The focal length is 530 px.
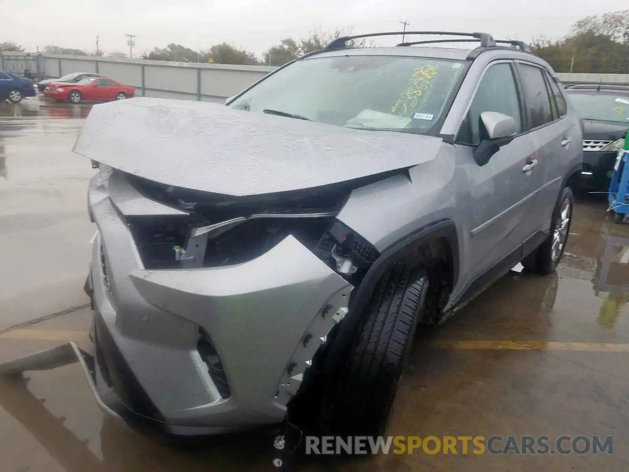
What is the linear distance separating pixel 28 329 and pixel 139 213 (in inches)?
71.4

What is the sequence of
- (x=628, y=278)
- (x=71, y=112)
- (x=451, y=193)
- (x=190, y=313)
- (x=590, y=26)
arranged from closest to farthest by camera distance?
(x=190, y=313) < (x=451, y=193) < (x=628, y=278) < (x=71, y=112) < (x=590, y=26)

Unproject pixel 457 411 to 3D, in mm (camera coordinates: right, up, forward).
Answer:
(714, -875, 2629)

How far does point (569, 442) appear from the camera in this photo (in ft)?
7.99

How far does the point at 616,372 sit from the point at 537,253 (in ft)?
5.00

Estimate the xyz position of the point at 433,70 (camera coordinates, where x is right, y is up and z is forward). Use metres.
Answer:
(0.68, 0.93, 2.98)

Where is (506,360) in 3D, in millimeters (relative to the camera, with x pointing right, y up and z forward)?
(1153, -748, 3152)

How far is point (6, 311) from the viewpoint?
3359 mm

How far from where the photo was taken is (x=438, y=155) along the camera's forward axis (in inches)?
93.1

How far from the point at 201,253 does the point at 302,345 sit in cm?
49

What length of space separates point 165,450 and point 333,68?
2364 millimetres

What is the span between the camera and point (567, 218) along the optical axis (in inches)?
182

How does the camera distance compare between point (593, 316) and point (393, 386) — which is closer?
point (393, 386)

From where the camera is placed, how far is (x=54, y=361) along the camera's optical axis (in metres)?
2.46

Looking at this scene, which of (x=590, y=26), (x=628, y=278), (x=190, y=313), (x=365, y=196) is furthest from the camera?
(x=590, y=26)

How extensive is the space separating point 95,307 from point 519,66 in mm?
3099

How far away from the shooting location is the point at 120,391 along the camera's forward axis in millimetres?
1838

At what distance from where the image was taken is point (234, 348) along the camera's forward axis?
1.66 metres

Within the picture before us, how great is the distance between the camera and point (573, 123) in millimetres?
4406

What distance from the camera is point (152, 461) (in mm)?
2162

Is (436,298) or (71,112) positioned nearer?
(436,298)

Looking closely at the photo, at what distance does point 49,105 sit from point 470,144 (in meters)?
23.4
